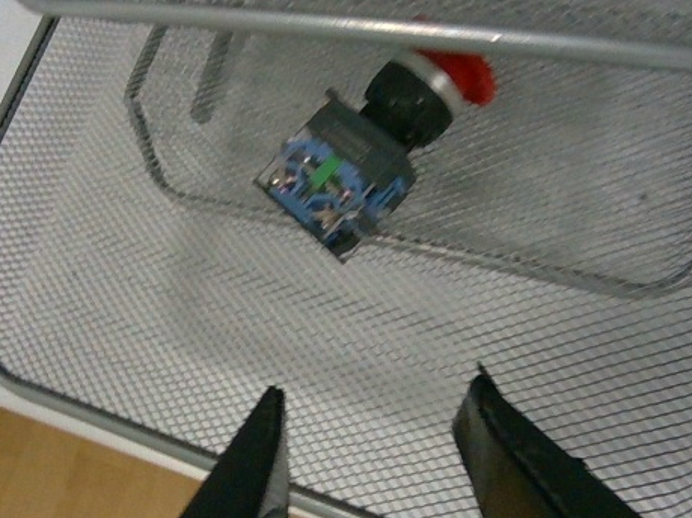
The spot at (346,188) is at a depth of twenty centimetres.
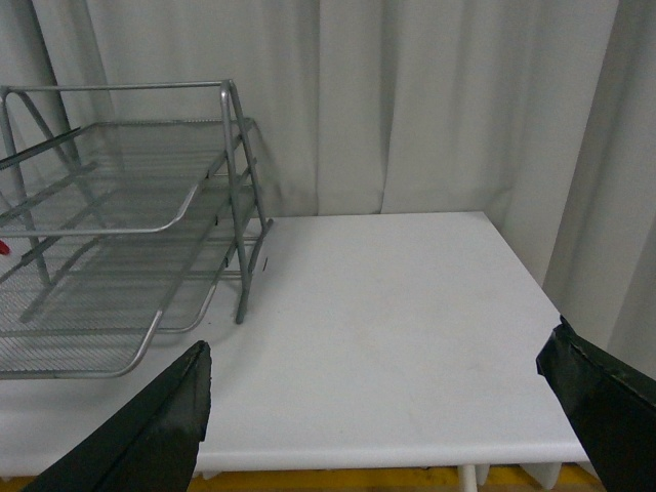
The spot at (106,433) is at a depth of seven centimetres.
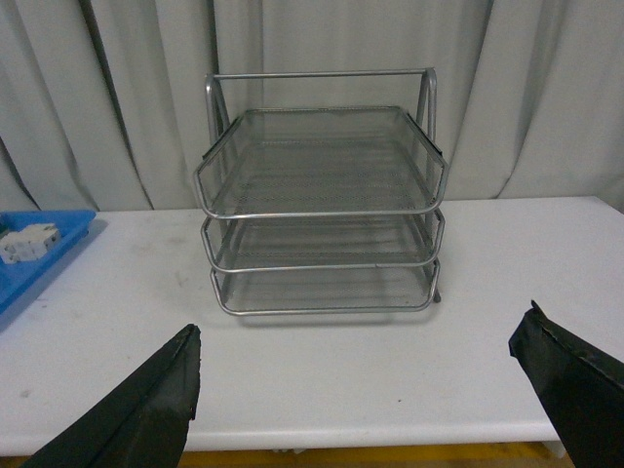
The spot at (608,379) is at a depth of seven centimetres.
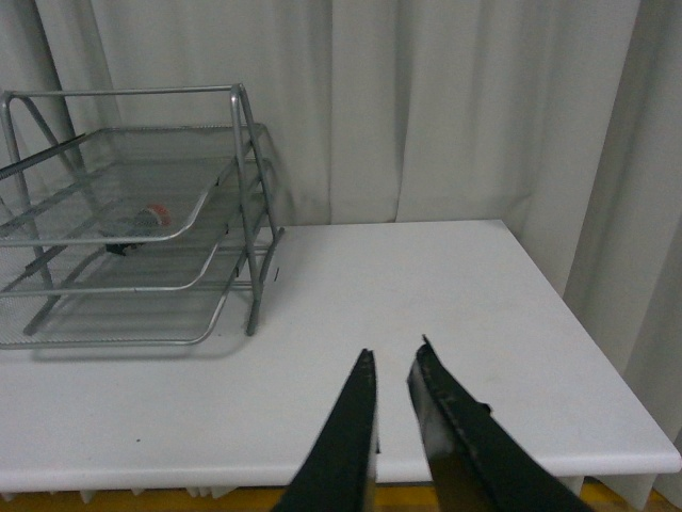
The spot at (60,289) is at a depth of forty-three centimetres.
